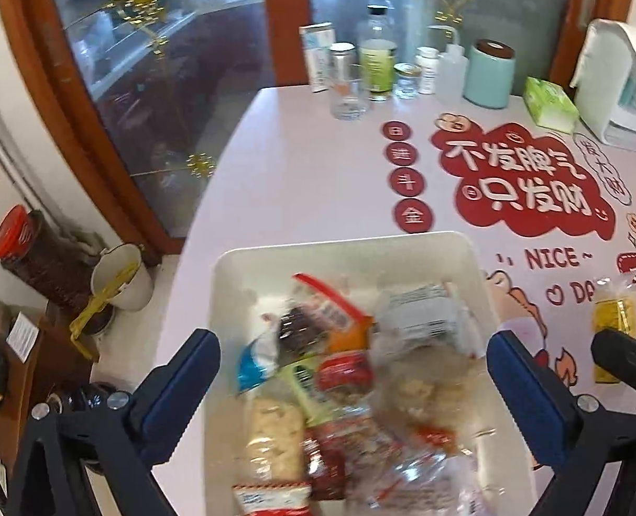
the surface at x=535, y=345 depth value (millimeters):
284
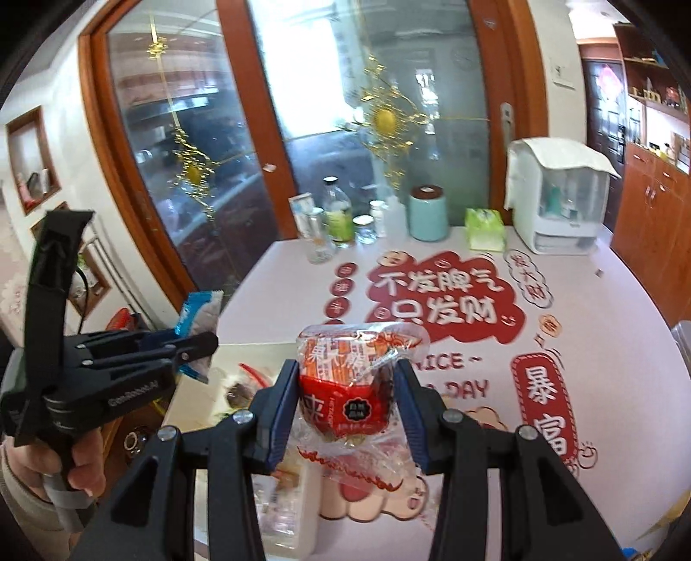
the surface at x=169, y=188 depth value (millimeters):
809
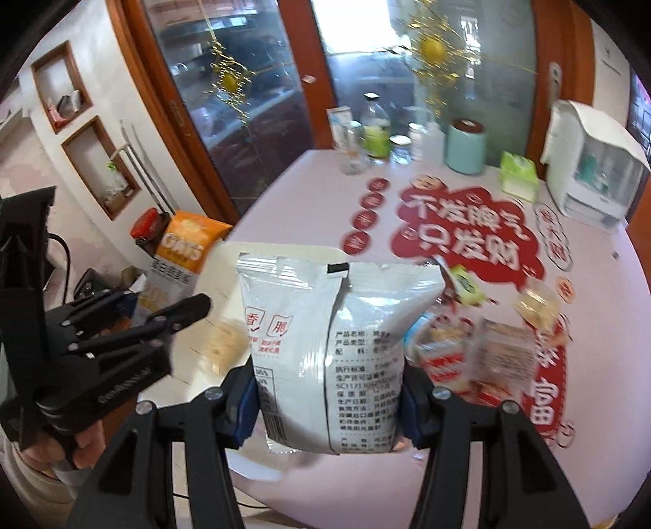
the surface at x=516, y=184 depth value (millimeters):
433
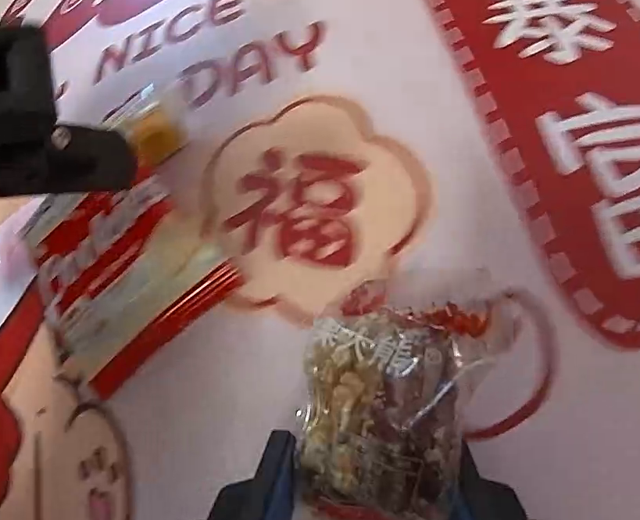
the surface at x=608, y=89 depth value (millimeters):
144
